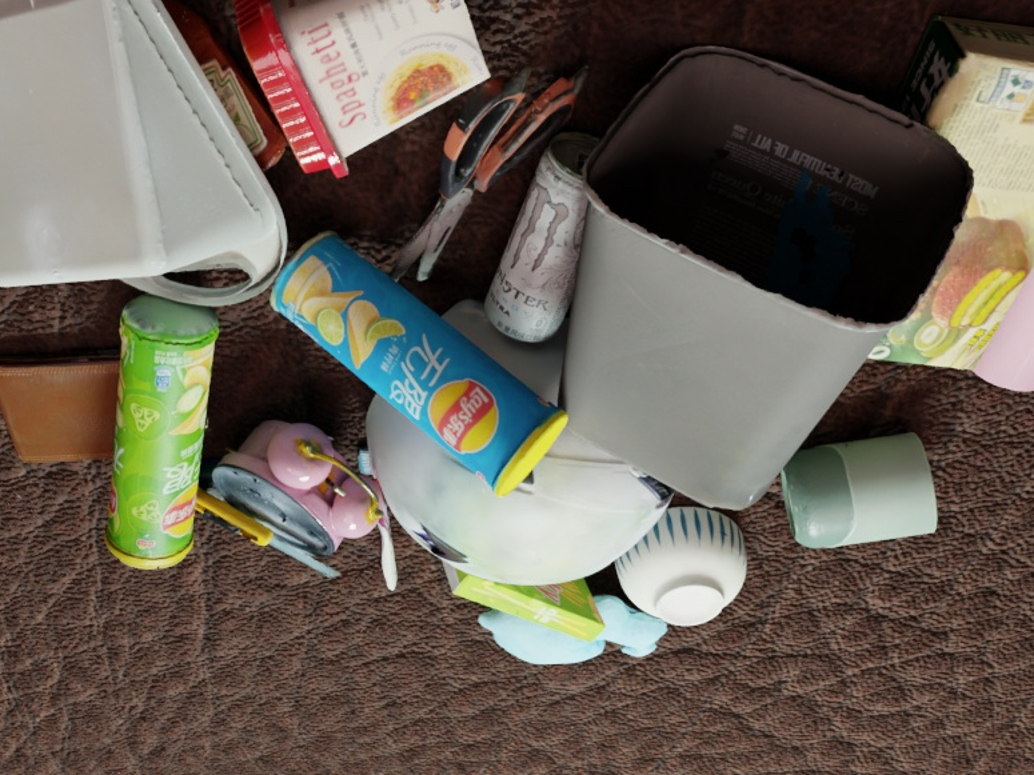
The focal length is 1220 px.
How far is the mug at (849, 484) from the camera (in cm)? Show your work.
Edges: (785, 502), (933, 481)
Actual size across the view ≈ 12.3 cm
Size in pixels = √((933 - 785)² + (502 - 481)²) = 149 px
Depth = focal length · actual size / size in pixels = 1220 · 12.3 / 149 = 100.7 cm
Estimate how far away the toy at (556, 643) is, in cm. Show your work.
Edges: (493, 640), (665, 623)
Actual size across the view ≈ 16.2 cm
Size in pixels = √((665 - 493)² + (640 - 623)²) = 173 px
Depth = focal length · actual size / size in pixels = 1220 · 16.2 / 173 = 114.2 cm
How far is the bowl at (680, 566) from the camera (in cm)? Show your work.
Edges: (733, 521), (644, 612)
Actual size across the view ≈ 11.3 cm
Size in pixels = √((733 - 644)² + (612 - 521)²) = 127 px
Depth = focal length · actual size / size in pixels = 1220 · 11.3 / 127 = 108.6 cm
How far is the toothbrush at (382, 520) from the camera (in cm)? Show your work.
Edges: (363, 449), (396, 588)
Actual size across the view ≈ 12.6 cm
Size in pixels = √((396 - 363)² + (588 - 449)²) = 143 px
Depth = focal length · actual size / size in pixels = 1220 · 12.6 / 143 = 107.5 cm
